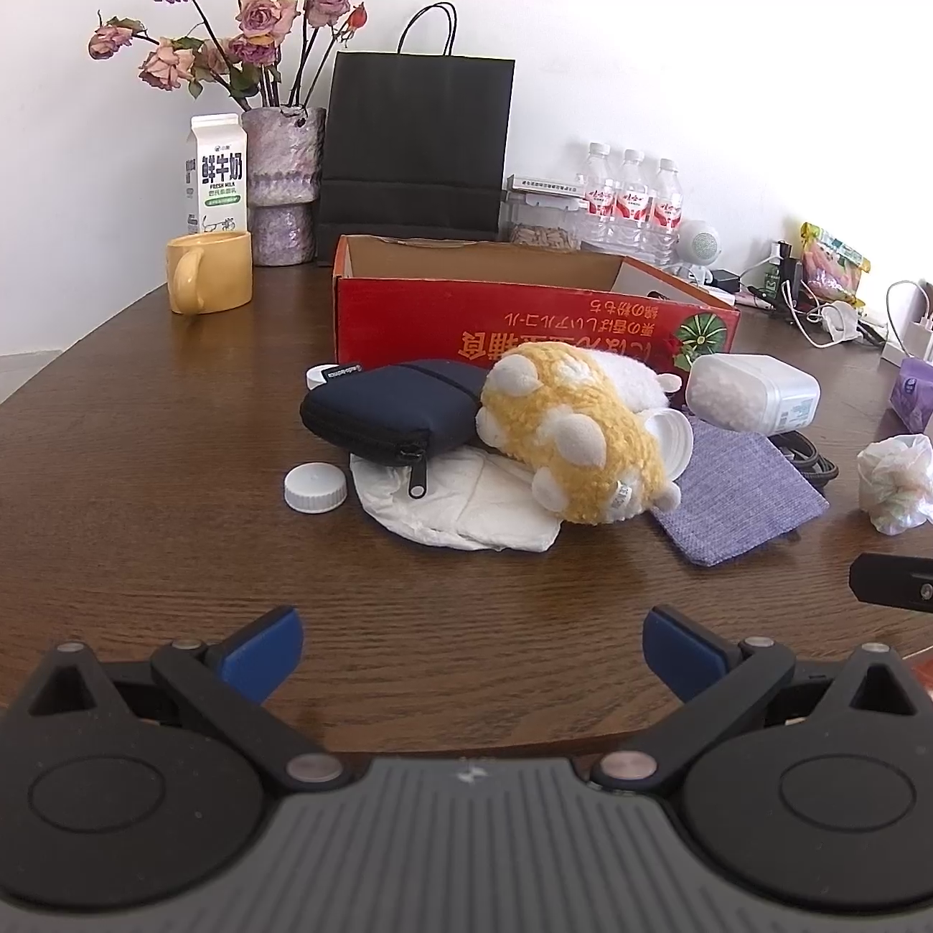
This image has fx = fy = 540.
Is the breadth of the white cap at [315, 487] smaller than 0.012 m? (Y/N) N.
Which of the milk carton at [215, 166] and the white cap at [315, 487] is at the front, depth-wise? The white cap.
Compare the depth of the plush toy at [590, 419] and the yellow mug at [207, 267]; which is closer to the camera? The plush toy.
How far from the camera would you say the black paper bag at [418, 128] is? Approximately 0.616 m.
